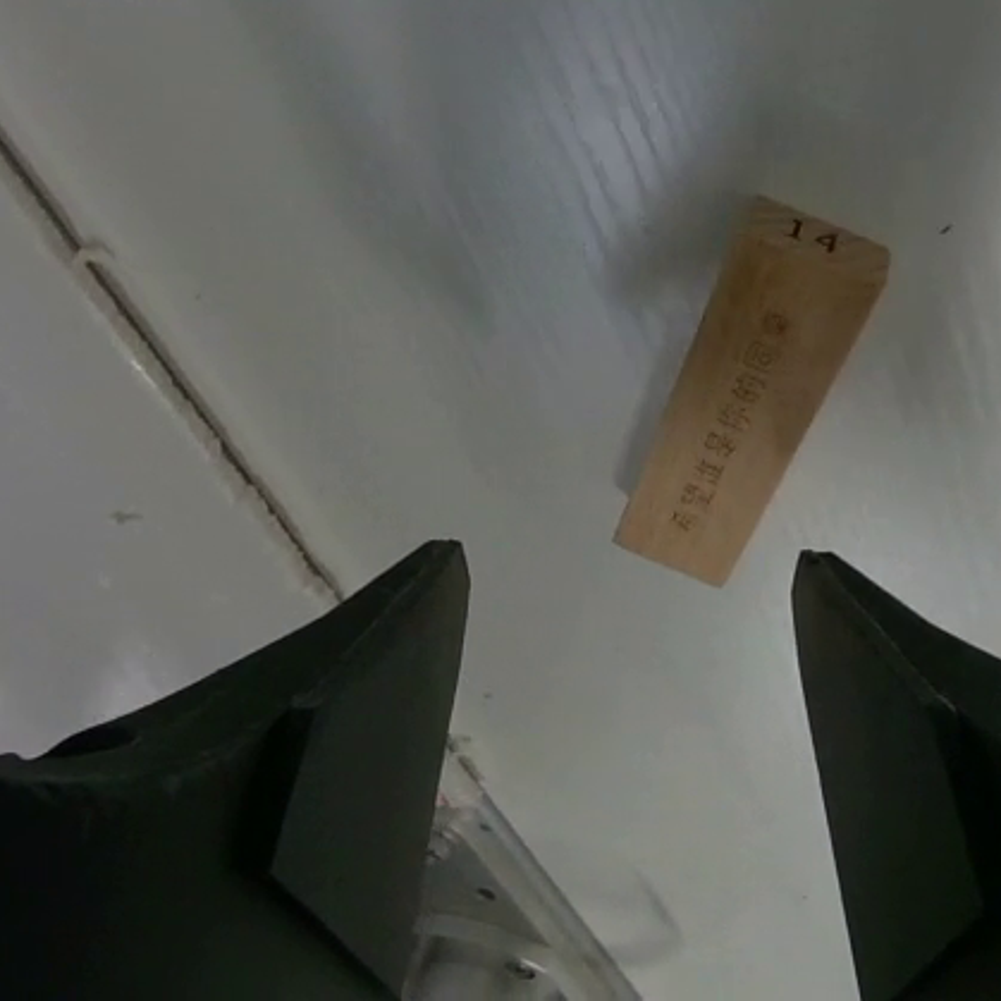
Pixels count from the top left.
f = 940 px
Would you mind estimating how wide the single block is? Tell me briefly.
I'd put it at 2.4cm.
If I'm looking through this camera, how far away is the single block? Tell me briefly.
16.2cm from the camera.
